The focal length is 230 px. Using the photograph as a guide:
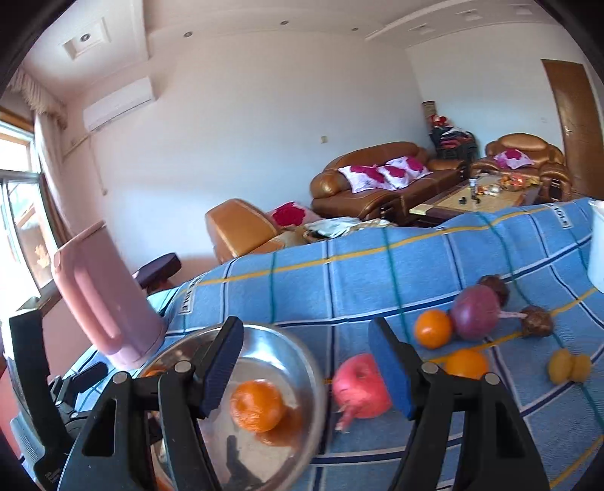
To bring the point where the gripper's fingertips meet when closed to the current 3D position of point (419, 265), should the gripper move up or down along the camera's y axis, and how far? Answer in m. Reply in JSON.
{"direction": "up", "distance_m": 0.030}

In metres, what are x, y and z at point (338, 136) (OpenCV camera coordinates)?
(0.428, -1.576, 2.639)

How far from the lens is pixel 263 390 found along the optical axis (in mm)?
163

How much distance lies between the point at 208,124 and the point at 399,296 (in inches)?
98.83

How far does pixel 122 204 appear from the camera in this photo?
1.76m

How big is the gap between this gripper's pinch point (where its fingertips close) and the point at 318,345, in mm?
120

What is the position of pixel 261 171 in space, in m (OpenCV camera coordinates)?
(-0.462, -0.958, 2.353)

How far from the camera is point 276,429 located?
0.520 feet

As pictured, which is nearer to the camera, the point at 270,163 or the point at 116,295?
the point at 116,295

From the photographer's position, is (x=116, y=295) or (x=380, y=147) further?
(x=380, y=147)

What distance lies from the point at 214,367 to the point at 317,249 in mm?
250

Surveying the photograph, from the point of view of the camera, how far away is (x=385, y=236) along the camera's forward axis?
11.19 inches

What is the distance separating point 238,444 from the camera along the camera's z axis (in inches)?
5.92

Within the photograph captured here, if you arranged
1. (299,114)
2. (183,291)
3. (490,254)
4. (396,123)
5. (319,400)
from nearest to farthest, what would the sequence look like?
(319,400)
(490,254)
(183,291)
(299,114)
(396,123)

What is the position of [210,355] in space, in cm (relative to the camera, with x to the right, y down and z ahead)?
(-3.5, 3.6, 7.6)

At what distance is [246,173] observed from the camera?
2.29m

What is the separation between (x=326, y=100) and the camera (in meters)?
2.46

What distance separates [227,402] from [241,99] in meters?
2.71

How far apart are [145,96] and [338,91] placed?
2381 millimetres

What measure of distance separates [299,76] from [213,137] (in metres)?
1.35

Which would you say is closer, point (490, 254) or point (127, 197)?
point (490, 254)

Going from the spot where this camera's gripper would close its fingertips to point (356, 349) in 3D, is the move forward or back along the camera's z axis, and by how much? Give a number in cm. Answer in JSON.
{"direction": "forward", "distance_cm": 8.6}

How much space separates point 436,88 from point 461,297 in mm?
4656

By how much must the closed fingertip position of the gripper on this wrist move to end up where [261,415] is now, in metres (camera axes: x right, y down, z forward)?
(-0.033, 0.080, 0.014)

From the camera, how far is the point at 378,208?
6.297 feet

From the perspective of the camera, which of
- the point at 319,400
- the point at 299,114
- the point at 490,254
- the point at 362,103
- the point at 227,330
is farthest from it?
the point at 362,103

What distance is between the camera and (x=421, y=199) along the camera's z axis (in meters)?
2.10
